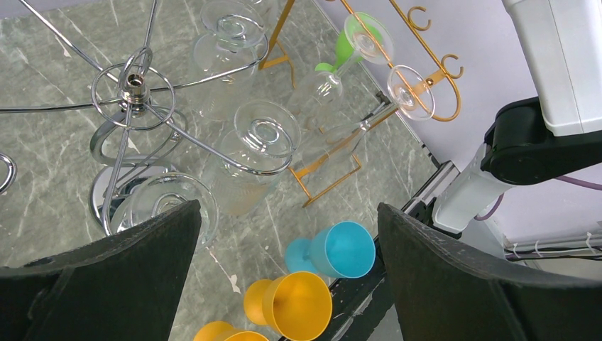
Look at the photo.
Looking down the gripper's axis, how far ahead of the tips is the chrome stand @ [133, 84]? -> Around 4.0 in forward.
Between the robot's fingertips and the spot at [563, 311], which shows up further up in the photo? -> The robot's fingertips are further up in the photo.
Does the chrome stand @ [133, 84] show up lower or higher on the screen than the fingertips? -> The chrome stand @ [133, 84] is higher in the photo.
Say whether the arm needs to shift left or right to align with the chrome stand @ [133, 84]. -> Pretty sure it's left.
